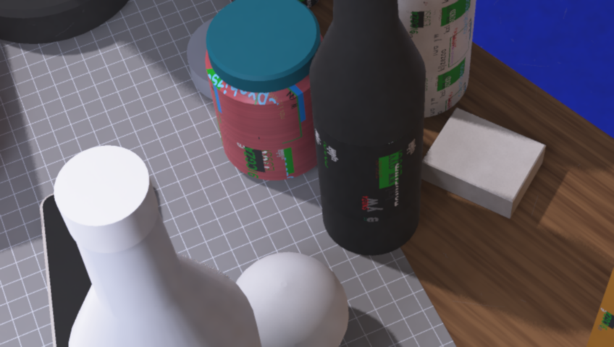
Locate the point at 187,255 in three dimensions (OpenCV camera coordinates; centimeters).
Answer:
(-7.2, 5.0, 68.5)

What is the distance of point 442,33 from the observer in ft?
2.163

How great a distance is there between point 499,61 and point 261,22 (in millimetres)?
189

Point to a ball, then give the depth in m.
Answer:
(295, 301), 0.591 m

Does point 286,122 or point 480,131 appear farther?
point 480,131

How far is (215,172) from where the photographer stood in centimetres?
71.8

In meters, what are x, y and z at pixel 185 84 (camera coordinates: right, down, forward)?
(-0.082, -0.060, 0.759)

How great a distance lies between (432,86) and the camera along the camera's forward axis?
69.9cm

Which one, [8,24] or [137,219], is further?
[8,24]

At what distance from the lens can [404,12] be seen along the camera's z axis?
0.642m

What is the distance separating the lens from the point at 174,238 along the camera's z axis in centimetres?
69.2

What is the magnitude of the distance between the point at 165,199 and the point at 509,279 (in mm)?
218

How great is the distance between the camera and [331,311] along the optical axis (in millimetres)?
599

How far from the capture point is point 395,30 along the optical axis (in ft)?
1.771

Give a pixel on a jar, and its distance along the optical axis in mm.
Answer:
(264, 85), 629 mm

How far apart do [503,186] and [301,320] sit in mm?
163

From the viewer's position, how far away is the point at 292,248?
26.91 inches

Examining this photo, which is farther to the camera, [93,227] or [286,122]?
[286,122]

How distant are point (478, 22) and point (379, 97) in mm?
1386
